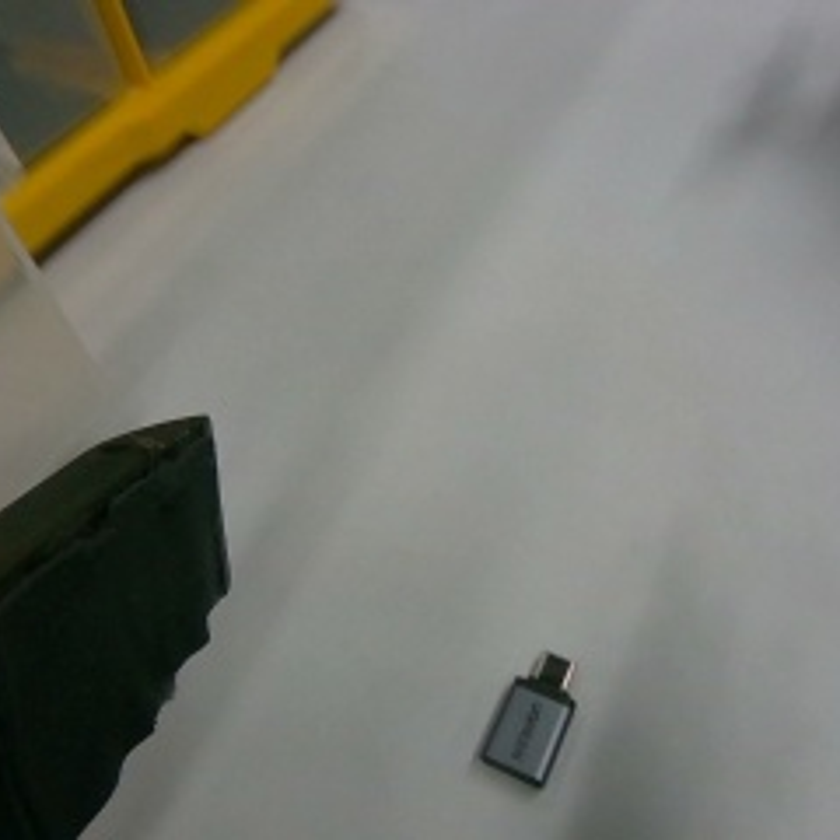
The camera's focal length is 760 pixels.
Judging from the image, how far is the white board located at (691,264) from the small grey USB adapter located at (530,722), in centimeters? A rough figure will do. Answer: 16 cm
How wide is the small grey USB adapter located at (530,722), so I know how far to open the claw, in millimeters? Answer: 15 mm
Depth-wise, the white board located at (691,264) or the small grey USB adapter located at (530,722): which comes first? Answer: The small grey USB adapter
